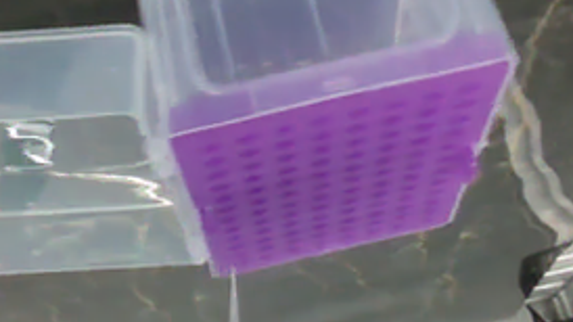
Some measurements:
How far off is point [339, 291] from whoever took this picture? 57.2 cm.
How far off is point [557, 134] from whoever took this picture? 40.4 cm.
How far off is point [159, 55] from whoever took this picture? 21.8 cm.
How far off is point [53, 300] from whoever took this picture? 45.2 cm.
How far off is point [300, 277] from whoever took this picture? 51.9 cm.
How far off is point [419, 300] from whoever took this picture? 64.3 cm.
